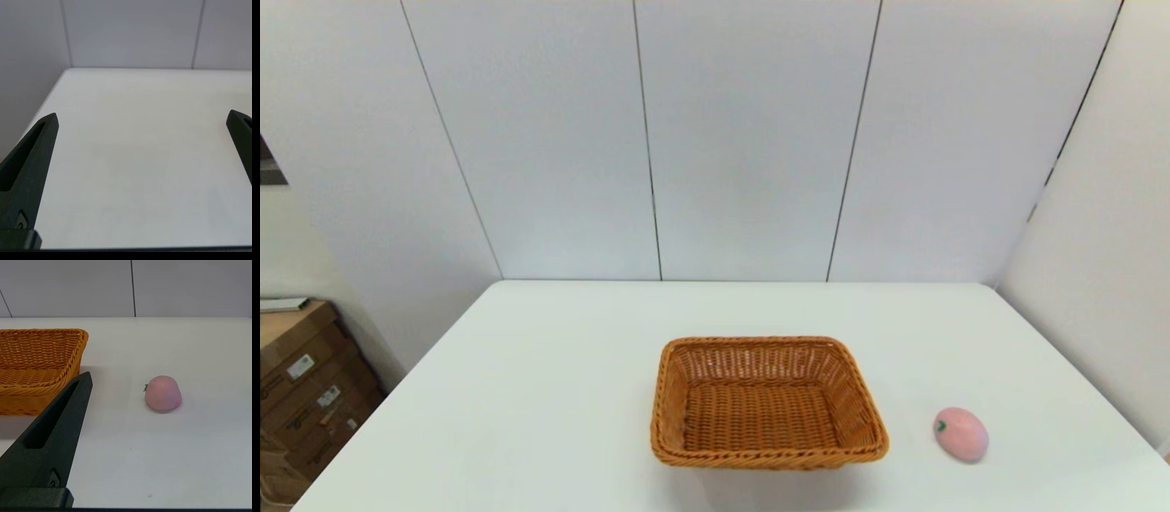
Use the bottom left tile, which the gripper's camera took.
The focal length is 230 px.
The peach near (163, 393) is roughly 6.0 centimeters across.
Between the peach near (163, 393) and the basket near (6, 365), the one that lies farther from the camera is the basket.
